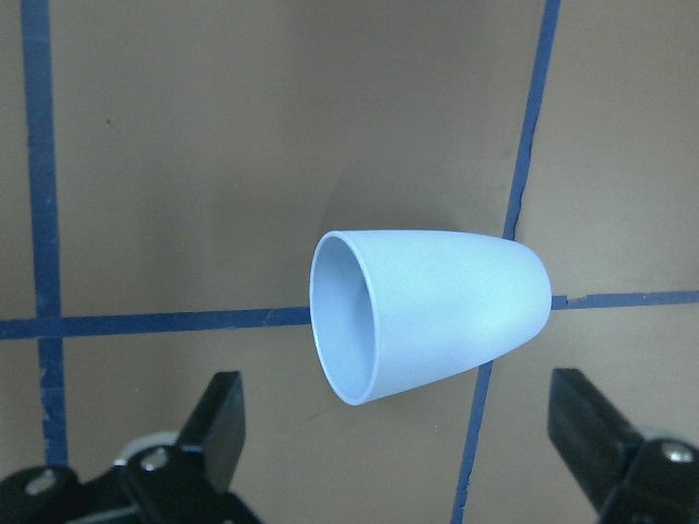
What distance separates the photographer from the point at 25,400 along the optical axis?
237 millimetres

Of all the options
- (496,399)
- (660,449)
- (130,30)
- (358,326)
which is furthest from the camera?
(496,399)

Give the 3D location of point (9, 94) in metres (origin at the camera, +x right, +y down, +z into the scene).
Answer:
(-0.140, -0.066, 0.203)

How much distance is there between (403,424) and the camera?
12.47 inches

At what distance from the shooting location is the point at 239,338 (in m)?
0.265

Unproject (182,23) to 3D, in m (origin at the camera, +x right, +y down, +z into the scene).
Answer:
(-0.075, -0.101, 0.217)

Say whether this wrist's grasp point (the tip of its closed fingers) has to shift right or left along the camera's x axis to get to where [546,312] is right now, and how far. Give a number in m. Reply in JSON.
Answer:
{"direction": "right", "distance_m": 0.083}

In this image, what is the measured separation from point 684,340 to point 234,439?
0.378 meters

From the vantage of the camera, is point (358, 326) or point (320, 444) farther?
point (320, 444)

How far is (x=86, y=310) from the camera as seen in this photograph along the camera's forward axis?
9.26 inches

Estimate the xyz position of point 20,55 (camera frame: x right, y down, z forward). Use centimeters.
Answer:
(-13.4, -8.1, 20.1)

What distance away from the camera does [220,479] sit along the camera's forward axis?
12.0cm

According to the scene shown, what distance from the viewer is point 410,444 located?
323mm

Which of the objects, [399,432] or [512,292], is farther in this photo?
[399,432]

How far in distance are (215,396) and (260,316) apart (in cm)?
13.8

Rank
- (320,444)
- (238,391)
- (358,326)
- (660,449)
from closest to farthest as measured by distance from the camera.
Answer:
(660,449), (238,391), (358,326), (320,444)

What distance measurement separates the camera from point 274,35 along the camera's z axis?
0.231 meters

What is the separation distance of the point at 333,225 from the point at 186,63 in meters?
0.101

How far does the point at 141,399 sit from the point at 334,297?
10.9 centimetres

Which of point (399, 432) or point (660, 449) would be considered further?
point (399, 432)

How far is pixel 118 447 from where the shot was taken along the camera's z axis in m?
0.258

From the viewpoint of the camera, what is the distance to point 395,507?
33.3 cm

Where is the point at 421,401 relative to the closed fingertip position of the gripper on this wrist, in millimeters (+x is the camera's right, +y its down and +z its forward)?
(27, 49, 157)

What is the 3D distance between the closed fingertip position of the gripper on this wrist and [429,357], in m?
0.059

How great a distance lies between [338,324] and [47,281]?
134 mm

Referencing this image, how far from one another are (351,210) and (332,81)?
0.210 ft

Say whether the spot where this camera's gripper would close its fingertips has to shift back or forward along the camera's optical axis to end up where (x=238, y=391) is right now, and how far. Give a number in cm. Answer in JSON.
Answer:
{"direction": "back", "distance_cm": 2.0}
